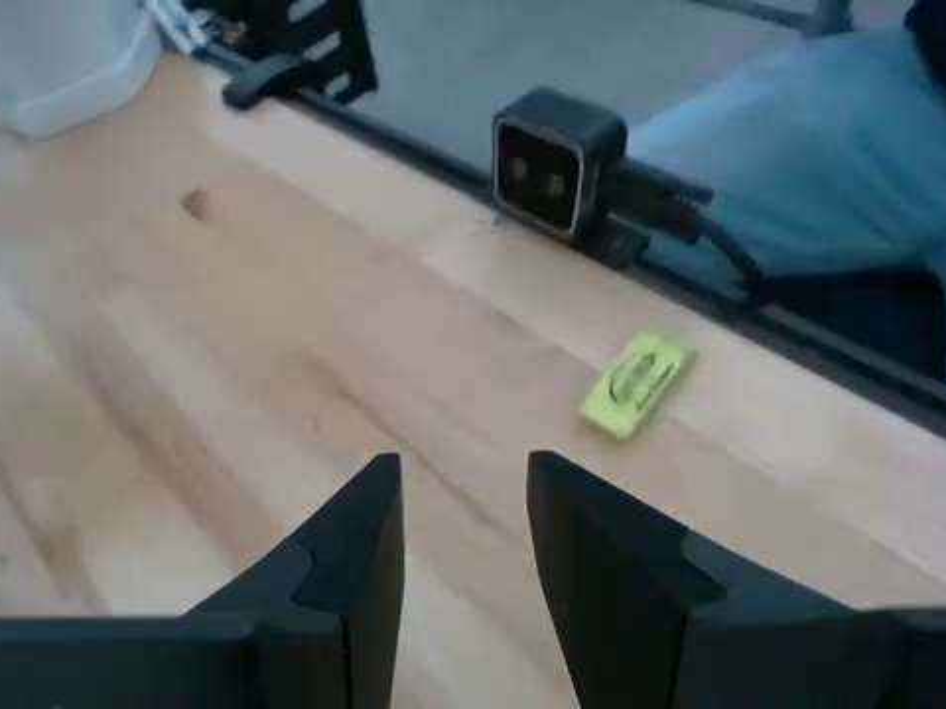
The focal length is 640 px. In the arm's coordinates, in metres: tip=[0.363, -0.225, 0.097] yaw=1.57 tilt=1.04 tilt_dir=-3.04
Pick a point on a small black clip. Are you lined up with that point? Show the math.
Small black clip: at (284, 71)
Going straight down, the gripper lands at: (496, 639)
Gap right in the image ≈ -0.095 m
Gap up in the image ≈ 0.327 m
Image right, in the arm's axes = (cos(yaw), sin(yaw)) = (cos(1.57), sin(1.57)) = (0.001, 1.000)
Image up, in the arm's axes = (-sin(yaw), cos(yaw)) = (-1.000, 0.001)
Move = gap right * image right + gap up * image up = -0.095 * (0.001, 1.000) + 0.327 * (-1.000, 0.001) = (-0.327, -0.095) m
Target = tip + move = (0.363, -0.225) + (-0.327, -0.095) = (0.036, -0.320) m
Length of the move = sqrt((-0.327)^2 + (-0.095)^2) = 0.341 m
Lined up (within 0.02 m)? 0.341 >= 0.02, so no
